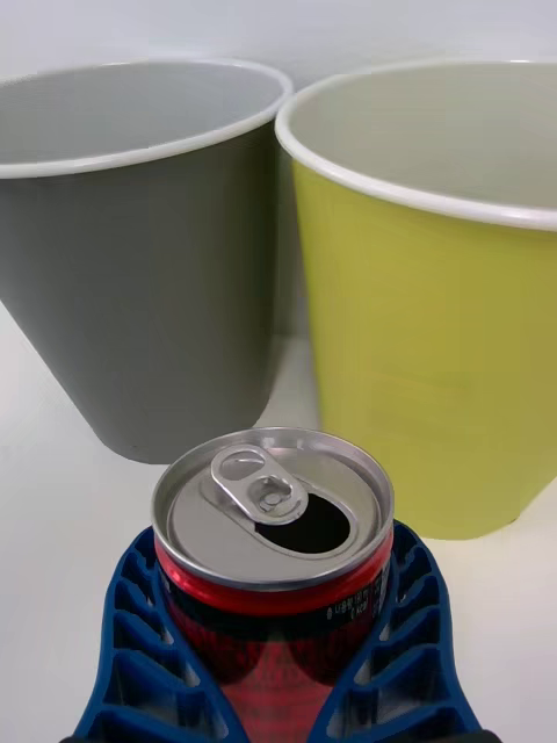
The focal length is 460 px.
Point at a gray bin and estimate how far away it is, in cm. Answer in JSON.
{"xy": [139, 238], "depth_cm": 20.1}
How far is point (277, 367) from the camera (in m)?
0.418
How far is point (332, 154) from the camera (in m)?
0.250
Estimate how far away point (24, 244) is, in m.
0.197
